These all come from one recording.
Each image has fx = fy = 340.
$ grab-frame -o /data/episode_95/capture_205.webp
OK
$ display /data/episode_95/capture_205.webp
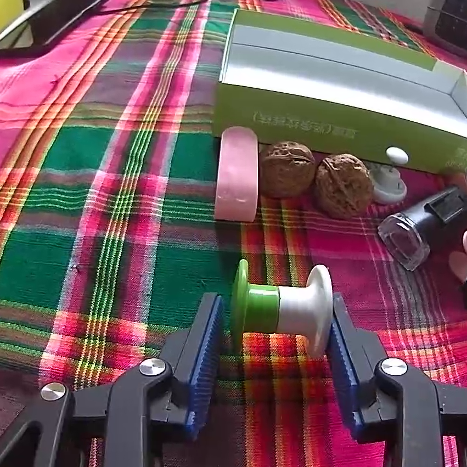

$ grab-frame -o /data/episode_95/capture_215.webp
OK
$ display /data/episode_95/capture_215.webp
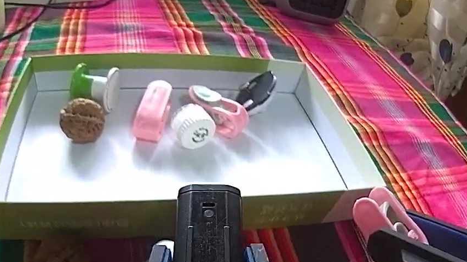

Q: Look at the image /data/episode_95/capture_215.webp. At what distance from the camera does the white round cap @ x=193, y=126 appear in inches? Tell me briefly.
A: Relative to the camera, the white round cap @ x=193, y=126 sits at a depth of 8.8 in.
